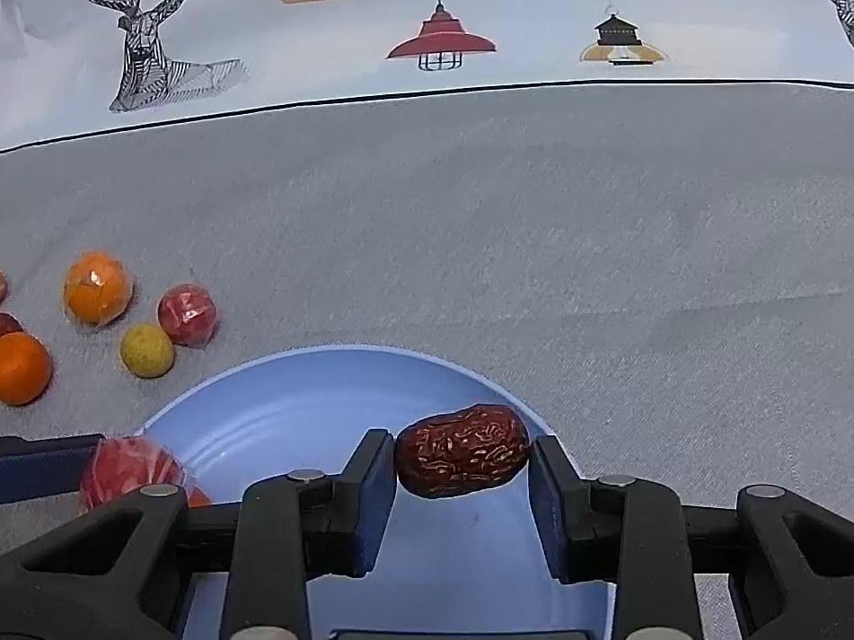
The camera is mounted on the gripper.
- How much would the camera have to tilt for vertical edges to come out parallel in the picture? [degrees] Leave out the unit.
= 50
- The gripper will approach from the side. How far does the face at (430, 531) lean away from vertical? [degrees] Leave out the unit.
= 88
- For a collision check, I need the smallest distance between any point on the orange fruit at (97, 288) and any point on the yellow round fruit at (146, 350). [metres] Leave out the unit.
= 0.030
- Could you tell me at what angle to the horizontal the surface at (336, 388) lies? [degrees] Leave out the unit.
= 43
